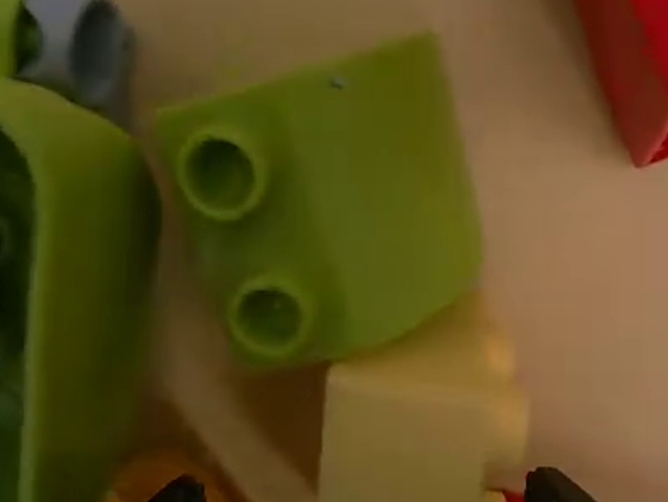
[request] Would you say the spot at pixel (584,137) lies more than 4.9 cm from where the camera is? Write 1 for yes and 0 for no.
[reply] 1
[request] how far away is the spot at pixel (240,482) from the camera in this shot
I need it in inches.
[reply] Around 4.9 in
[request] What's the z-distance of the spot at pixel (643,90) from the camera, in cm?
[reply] Around 7.3 cm
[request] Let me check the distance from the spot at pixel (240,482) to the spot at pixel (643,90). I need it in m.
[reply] Around 0.096 m
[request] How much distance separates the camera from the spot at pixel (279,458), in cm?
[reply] Around 12.2 cm
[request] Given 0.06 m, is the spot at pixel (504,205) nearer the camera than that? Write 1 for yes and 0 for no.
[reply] 0
